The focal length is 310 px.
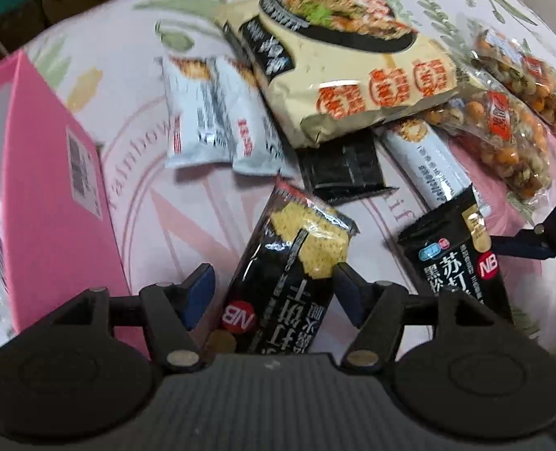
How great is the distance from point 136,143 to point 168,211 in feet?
0.199

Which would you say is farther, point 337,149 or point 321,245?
point 337,149

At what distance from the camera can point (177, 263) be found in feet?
0.585

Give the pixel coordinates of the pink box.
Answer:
(46, 191)

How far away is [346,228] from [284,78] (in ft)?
0.298

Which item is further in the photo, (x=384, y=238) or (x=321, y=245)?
(x=384, y=238)

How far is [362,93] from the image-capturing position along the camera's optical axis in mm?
153

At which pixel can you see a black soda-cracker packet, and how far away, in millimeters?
(288, 273), 153 millimeters

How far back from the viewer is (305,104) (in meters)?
0.154

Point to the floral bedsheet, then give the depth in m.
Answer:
(111, 52), 0.222 m

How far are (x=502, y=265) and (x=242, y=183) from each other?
0.638ft

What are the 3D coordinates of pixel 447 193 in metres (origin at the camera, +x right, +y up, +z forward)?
(0.107, 0.019, 0.173)

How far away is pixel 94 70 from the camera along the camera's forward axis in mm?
217

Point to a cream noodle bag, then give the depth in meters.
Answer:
(341, 69), 0.155 meters

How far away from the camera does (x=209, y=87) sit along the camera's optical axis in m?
0.185

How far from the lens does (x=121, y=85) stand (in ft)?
0.694

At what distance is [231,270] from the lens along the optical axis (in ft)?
0.584

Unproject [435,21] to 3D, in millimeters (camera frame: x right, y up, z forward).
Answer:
(173, 215, 242)

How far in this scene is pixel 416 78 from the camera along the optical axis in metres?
0.153

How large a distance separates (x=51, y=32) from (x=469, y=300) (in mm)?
460

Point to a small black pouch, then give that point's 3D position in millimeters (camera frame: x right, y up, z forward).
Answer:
(343, 167), at (41, 36, 185)

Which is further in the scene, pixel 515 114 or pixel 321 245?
pixel 515 114
